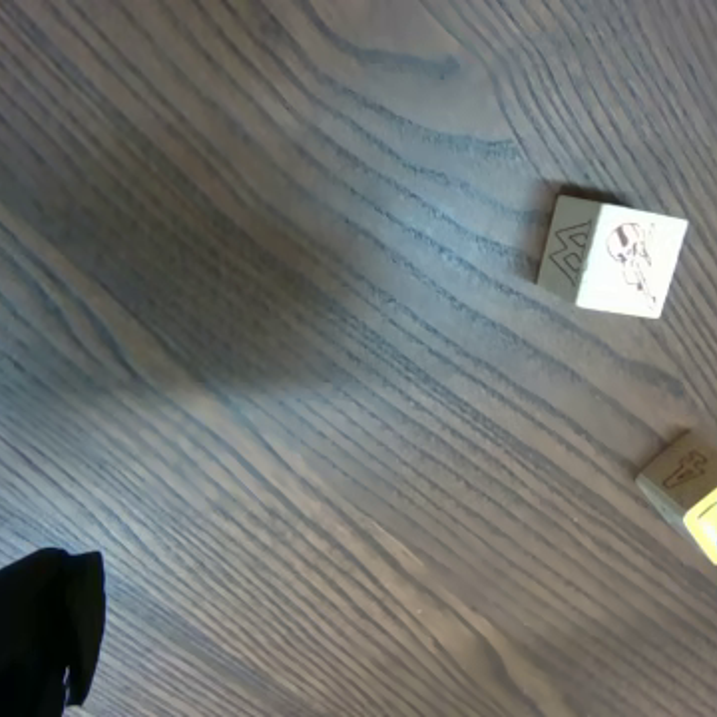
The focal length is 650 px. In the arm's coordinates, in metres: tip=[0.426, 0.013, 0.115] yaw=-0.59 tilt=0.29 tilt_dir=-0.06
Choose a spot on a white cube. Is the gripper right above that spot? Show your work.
White cube: at (610, 255)
Going straight down, the gripper lands at: (301, 351)
Error right in the picture ≈ 0.086 m
Error up in the picture ≈ 0.033 m
Picture right, in the arm's axes = (cos(yaw), sin(yaw)) = (cos(-0.59), sin(-0.59)) = (0.831, -0.556)
Picture up, in the arm's axes = (-sin(yaw), cos(yaw)) = (0.556, 0.831)
Move = error right * picture right + error up * picture up = 0.086 * (0.831, -0.556) + 0.033 * (0.556, 0.831) = (0.090, -0.020) m
Goal = tip + move = (0.426, 0.013) + (0.090, -0.020) = (0.516, -0.007) m
Length of the move = sqrt(0.090^2 + (-0.020)^2) = 0.092 m
Lined up (within 0.02 m)? 0.092 >= 0.02, so no
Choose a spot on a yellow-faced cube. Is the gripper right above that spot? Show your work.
Yellow-faced cube: at (700, 486)
Going straight down, the gripper lands at: (301, 351)
Error right in the picture ≈ 0.135 m
Error up in the picture ≈ -0.051 m
Picture right, in the arm's axes = (cos(yaw), sin(yaw)) = (cos(-0.59), sin(-0.59)) = (0.831, -0.556)
Picture up, in the arm's axes = (-sin(yaw), cos(yaw)) = (0.556, 0.831)
Move = error right * picture right + error up * picture up = 0.135 * (0.831, -0.556) + (-0.051) * (0.556, 0.831) = (0.084, -0.117) m
Goal = tip + move = (0.426, 0.013) + (0.084, -0.117) = (0.510, -0.104) m
Length of the move = sqrt(0.084^2 + (-0.117)^2) = 0.144 m
Lined up (within 0.02 m)? 0.144 >= 0.02, so no
